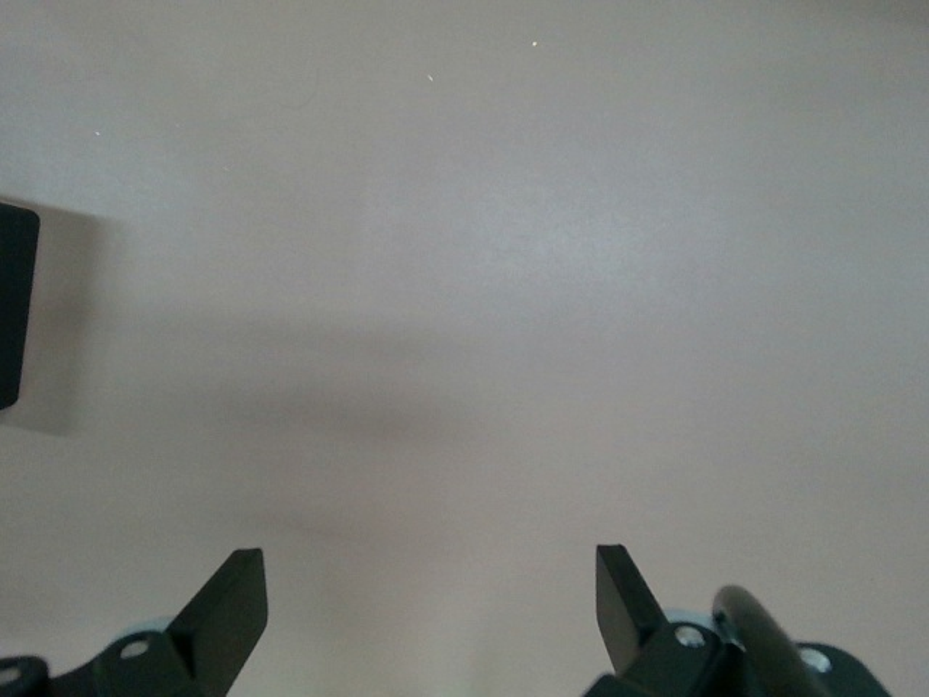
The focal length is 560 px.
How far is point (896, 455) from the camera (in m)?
0.648
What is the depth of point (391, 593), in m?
0.673
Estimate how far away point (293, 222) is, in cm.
61.8
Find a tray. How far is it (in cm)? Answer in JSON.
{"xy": [12, 305], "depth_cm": 60.5}
